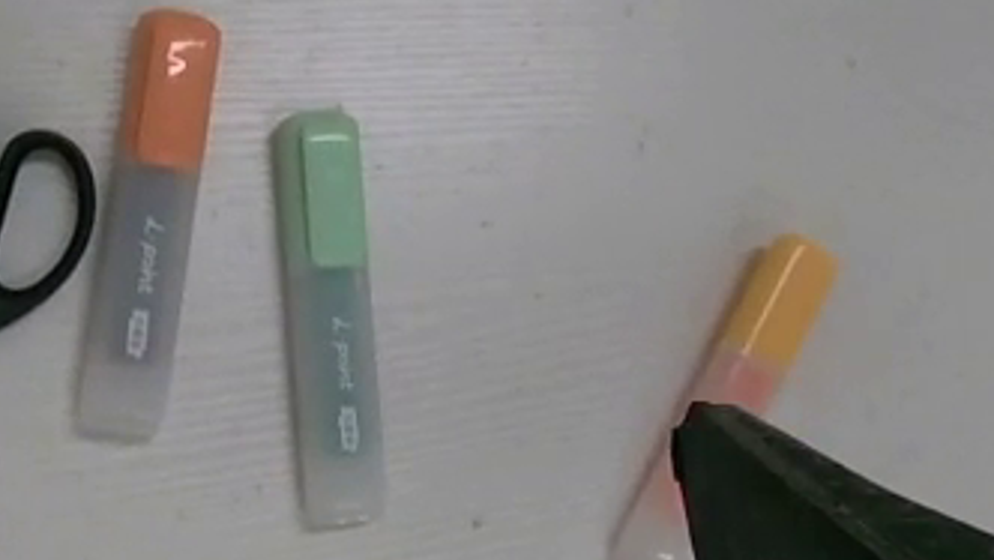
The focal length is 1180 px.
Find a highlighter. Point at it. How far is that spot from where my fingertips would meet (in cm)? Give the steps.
Where the fingertips would meet: pixel (327, 426), depth ≈ 14.9 cm
Highlighter: pixel (175, 43), depth ≈ 32.3 cm
Ahead = object depth − fingertip depth = 32.3 − 14.9 = 17.4 cm
Right of the fingertips ≈ -4.9 cm
Down from the fingertips ≈ -8.7 cm
Straight-line distance = √(ahead² + right² + down²) = √(17.4² + (-4.9)² + (-8.7)²) = 20.1 cm
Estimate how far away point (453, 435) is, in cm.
35.2
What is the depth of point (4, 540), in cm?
31.7
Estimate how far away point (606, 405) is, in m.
0.366
